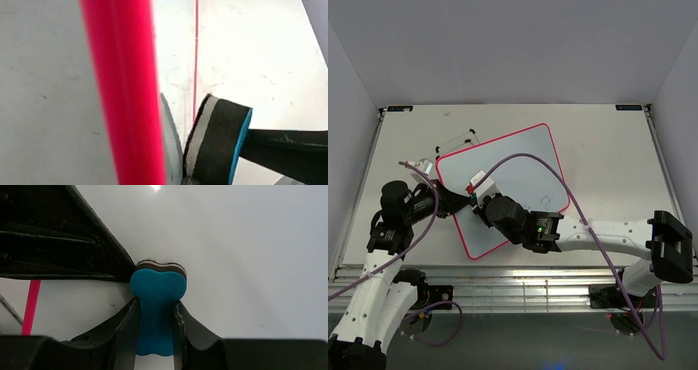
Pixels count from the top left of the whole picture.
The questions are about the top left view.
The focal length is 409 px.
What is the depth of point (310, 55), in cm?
73.4
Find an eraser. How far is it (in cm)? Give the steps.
Position in the image: (218, 148)
Opposite edges: (187, 140), (238, 154)
Size in the image = sqrt((238 - 187)**2 + (154 - 140)**2) = 53 px
Real size ~ 2.0 cm
Depth = focal length * real size / size in the image = 409 * 2.0 / 53 = 15.4 cm
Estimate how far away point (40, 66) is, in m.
0.349
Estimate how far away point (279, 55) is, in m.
0.651
